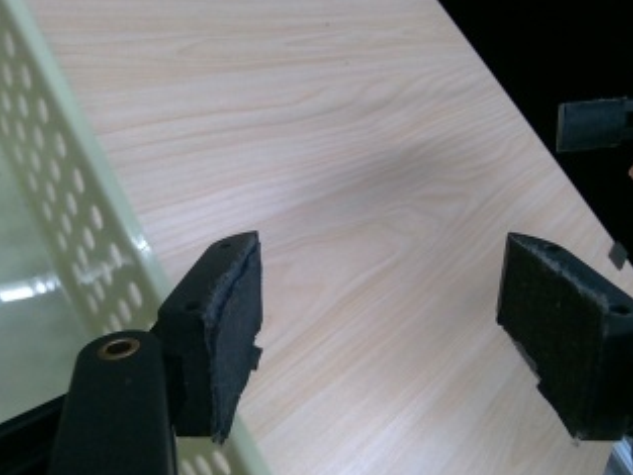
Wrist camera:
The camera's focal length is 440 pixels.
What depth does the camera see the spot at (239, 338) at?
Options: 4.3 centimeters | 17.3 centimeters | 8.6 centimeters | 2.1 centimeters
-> 8.6 centimeters
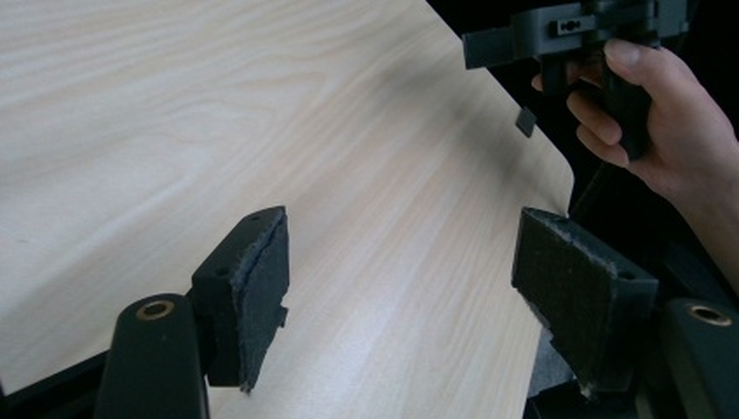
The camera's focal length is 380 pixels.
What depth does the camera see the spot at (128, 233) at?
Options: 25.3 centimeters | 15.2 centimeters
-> 15.2 centimeters
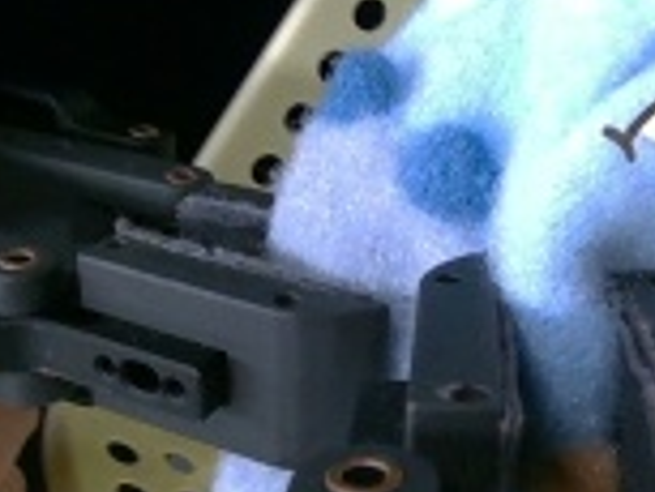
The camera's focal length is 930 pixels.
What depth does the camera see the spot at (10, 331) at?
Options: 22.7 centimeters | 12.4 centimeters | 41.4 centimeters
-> 12.4 centimeters
